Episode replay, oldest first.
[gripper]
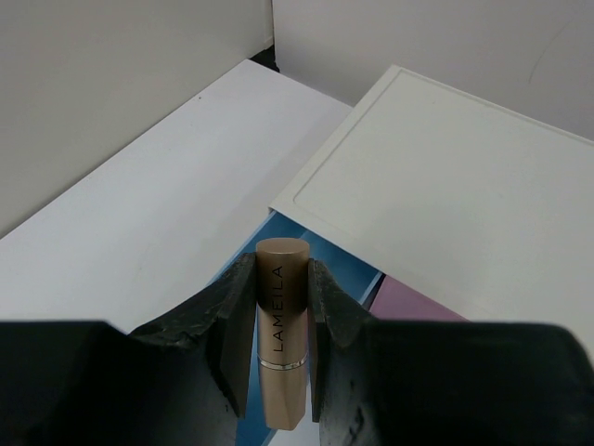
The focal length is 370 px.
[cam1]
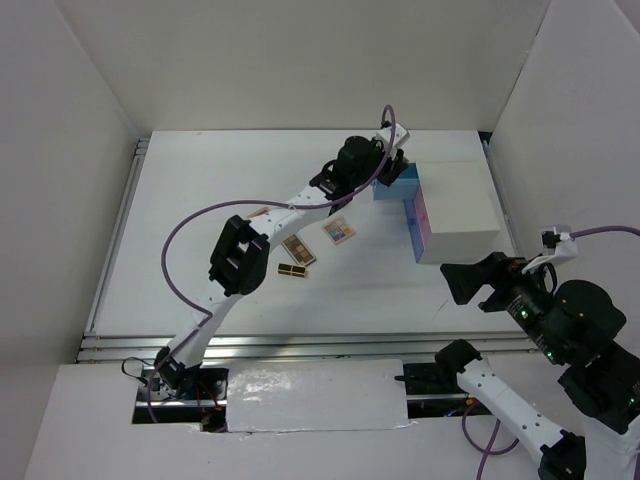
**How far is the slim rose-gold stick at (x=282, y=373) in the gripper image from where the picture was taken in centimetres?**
15.0 centimeters

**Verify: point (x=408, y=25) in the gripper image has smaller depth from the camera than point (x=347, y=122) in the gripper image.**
no

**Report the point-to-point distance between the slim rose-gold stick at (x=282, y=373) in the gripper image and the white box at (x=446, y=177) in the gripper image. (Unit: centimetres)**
15.8 centimeters

